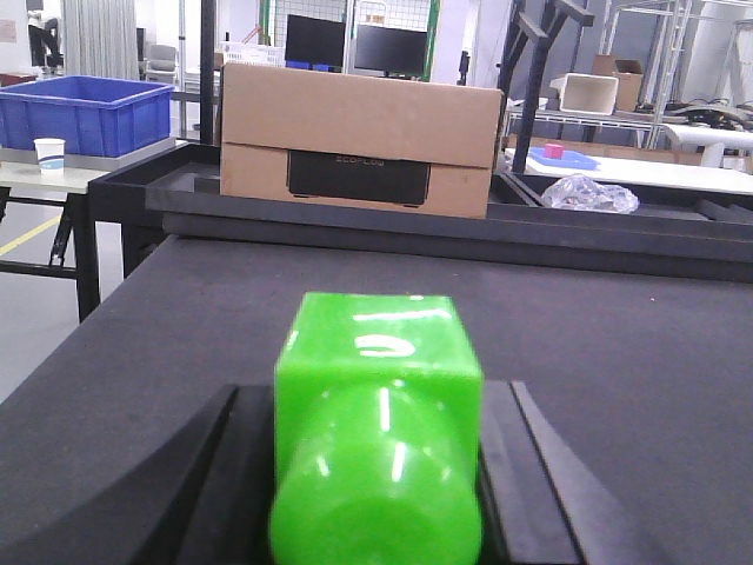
In real life, the cardboard box is about 44.7 cm long.
The distance between the lens and the blue bin is 144.9 cm.
The distance from the cardboard box to the glossy green block is 88.9 cm.
In this photo, of the paper cup and the belt, the more distant one is the paper cup.
